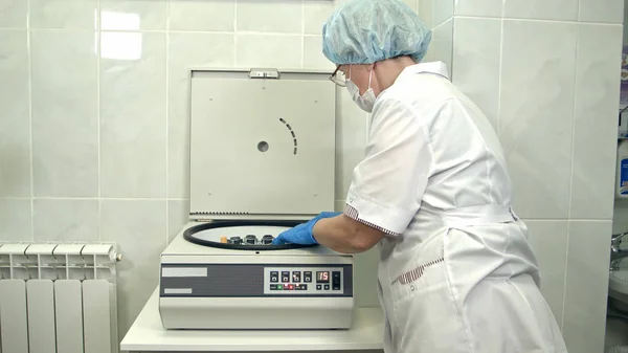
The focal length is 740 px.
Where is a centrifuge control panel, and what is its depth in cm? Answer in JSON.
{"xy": [303, 281], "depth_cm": 166.9}
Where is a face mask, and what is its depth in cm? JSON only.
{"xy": [363, 98], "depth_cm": 169.8}
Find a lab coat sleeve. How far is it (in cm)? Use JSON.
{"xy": [391, 169], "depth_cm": 149.0}
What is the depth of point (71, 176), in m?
2.111
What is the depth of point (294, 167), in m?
2.077
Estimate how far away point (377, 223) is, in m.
1.501
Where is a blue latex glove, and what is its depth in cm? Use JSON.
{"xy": [303, 232], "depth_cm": 171.8}
